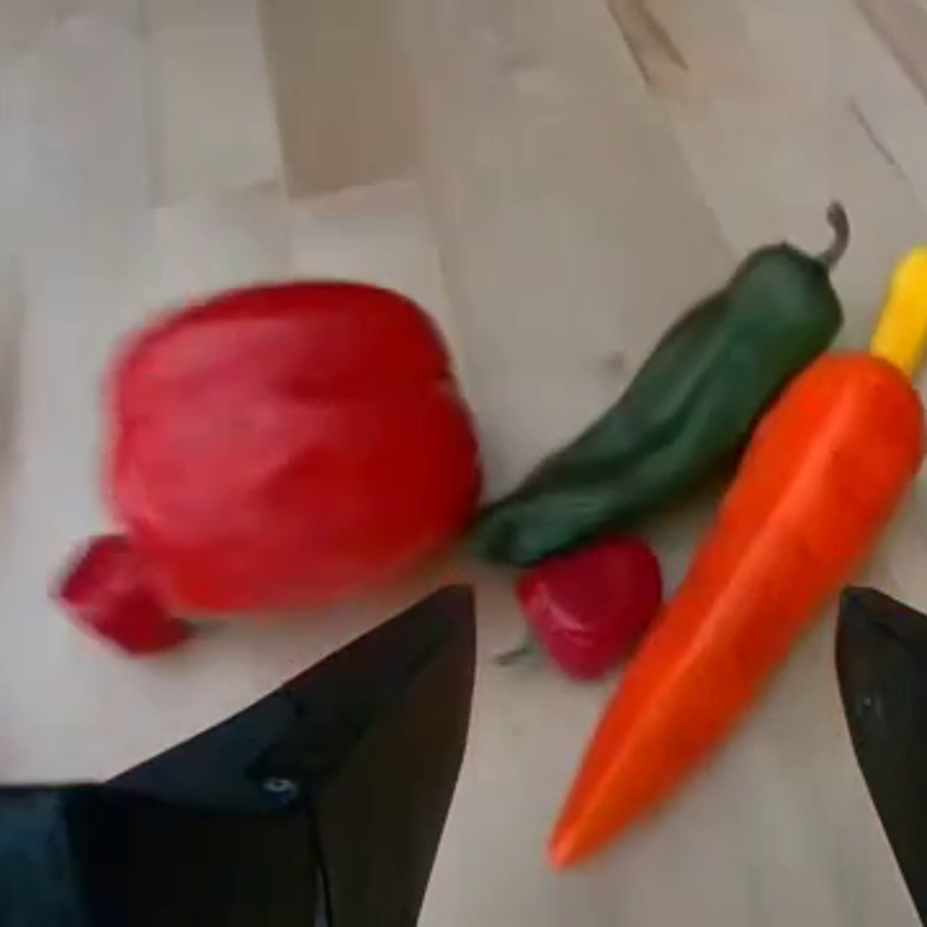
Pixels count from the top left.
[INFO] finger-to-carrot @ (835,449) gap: 0.103 m
